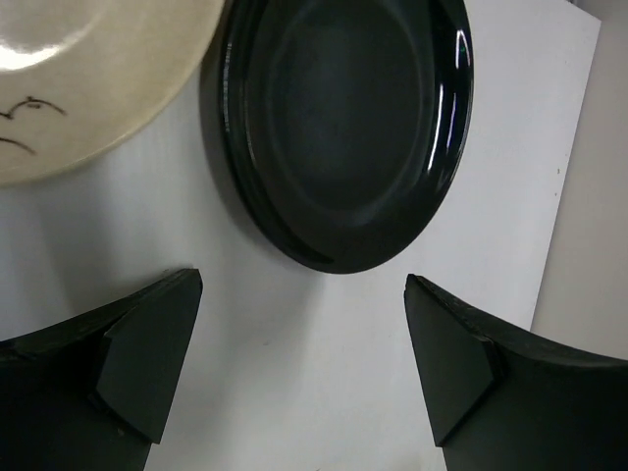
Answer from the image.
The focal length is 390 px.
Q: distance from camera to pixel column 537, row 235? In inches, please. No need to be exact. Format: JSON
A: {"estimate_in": 15}
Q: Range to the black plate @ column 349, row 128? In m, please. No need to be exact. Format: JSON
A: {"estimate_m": 0.18}
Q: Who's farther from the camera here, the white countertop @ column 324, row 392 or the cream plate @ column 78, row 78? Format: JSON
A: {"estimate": "white countertop"}
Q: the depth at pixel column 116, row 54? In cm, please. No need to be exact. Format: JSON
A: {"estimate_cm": 11}
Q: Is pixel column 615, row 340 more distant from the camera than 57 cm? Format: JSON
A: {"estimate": false}
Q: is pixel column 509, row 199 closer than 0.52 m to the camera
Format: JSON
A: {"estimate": true}
